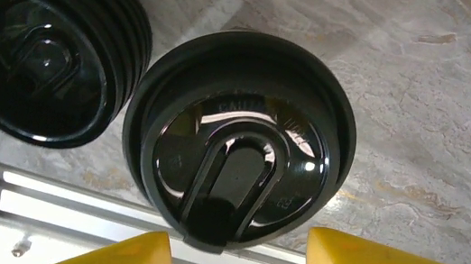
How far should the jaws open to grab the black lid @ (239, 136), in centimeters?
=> approximately 7.9 centimetres
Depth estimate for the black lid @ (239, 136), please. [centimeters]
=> approximately 12.1 centimetres
